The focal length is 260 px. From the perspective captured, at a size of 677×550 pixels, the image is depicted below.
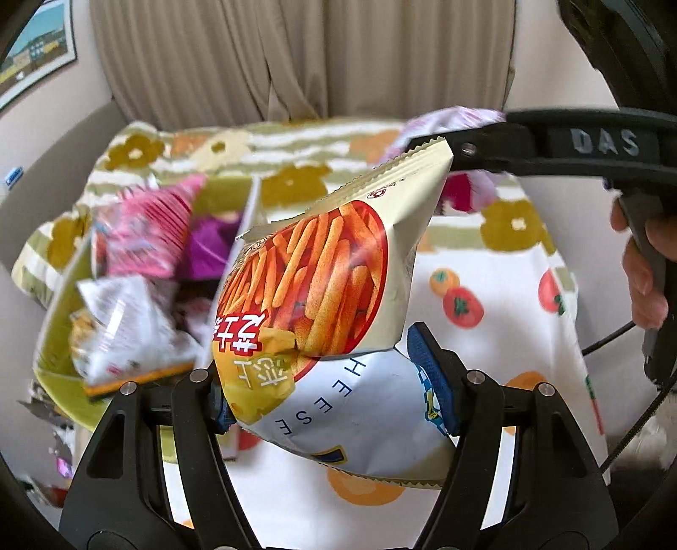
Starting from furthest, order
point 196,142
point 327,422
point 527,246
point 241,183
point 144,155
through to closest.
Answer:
point 196,142
point 144,155
point 527,246
point 241,183
point 327,422

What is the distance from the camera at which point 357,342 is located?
67 mm

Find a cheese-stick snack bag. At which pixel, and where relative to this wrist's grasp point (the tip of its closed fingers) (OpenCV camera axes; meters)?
(326, 305), offset (-0.003, -0.023, -0.065)

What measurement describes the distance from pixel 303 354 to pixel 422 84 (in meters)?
1.363

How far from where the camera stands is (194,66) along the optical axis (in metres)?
0.907

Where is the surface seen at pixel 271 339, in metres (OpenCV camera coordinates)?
(-0.018, 0.021, 0.066)

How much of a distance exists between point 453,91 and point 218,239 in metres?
1.327

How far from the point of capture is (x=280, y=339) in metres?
0.066

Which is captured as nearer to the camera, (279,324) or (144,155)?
(279,324)

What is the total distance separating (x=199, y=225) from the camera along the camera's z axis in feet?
0.768

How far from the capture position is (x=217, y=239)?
0.233m

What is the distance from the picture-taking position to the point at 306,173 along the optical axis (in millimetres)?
801

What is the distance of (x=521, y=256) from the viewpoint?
345 millimetres

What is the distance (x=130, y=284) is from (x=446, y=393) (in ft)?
0.682

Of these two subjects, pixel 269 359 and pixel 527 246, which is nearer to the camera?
pixel 269 359

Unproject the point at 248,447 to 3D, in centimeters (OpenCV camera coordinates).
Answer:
(-9.1, 19.0, 20.2)

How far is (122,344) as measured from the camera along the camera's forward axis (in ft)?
0.423

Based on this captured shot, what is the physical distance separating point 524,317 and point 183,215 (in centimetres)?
42.4
